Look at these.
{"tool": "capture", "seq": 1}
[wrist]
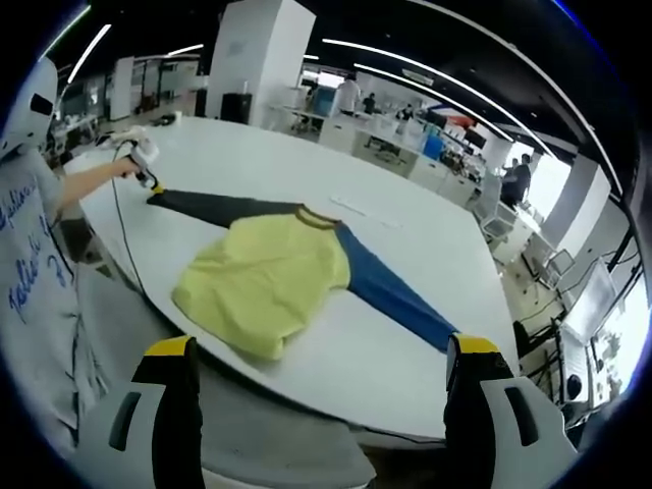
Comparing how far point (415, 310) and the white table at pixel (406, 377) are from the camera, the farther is point (415, 310).
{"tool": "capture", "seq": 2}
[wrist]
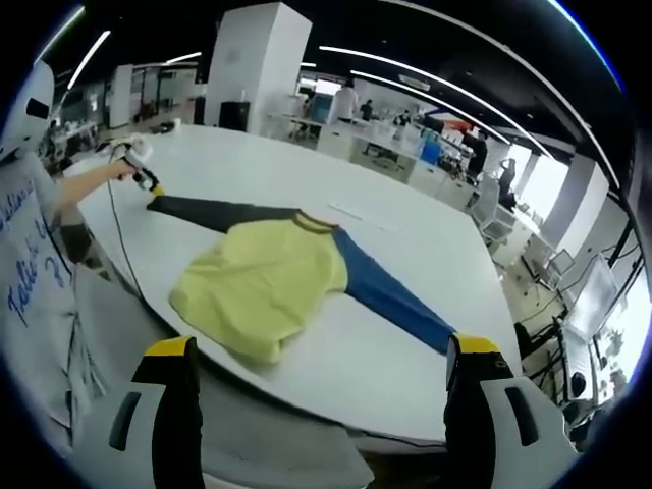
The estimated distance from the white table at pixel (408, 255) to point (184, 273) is 0.57 meters.
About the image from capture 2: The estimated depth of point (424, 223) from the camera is 0.79 meters.
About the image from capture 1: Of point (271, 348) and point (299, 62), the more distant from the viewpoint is point (299, 62).
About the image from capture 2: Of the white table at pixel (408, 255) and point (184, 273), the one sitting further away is the white table at pixel (408, 255).
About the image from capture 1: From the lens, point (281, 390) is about 0.26 meters away.
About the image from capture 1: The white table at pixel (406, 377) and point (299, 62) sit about 3.78 meters from each other.
